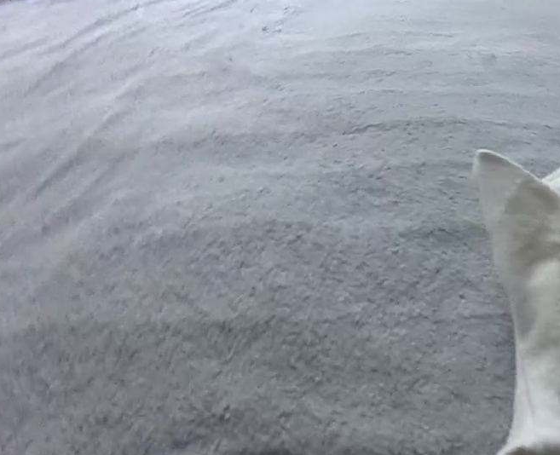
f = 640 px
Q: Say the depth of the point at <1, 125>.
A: 48.8 cm
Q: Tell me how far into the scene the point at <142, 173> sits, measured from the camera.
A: 34.8 cm
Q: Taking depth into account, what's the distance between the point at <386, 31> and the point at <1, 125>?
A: 35.3 cm
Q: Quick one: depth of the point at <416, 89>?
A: 42.4 cm
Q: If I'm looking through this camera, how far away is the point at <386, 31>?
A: 58.0 cm
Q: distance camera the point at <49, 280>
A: 26.3 cm
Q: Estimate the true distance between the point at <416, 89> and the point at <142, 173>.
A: 19.4 cm
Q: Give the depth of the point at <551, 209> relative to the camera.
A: 21.2 cm
